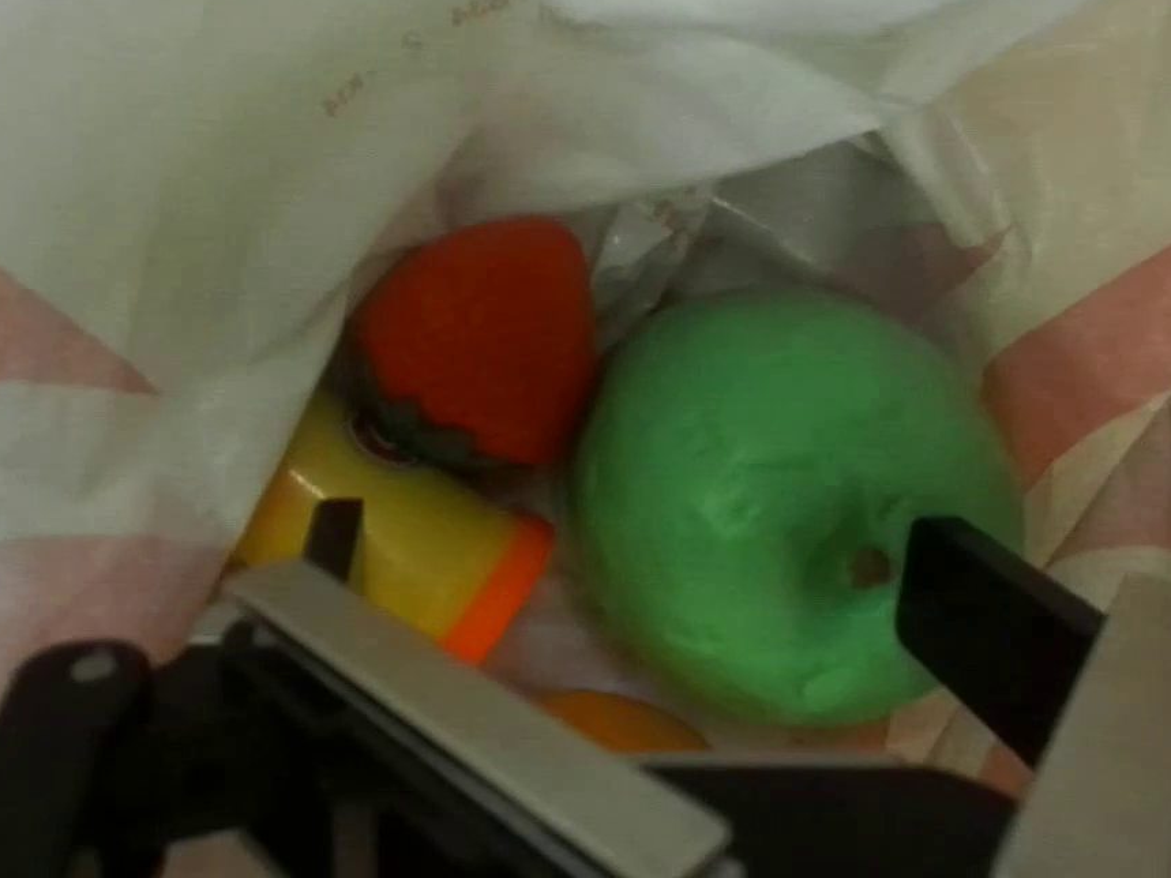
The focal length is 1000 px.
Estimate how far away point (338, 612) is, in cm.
10.9
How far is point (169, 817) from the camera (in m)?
0.108
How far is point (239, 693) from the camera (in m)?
0.107
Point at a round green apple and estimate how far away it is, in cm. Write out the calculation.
Pixel: (769, 488)
Edges: (673, 686), (896, 321)
Span in the image = √((896 - 673)² + (686 - 321)²) = 428 px
Real span ≈ 7.5 cm
Distance = focal length × real span / span in the image = 1000 × 7.5 / 428 = 17.5 cm
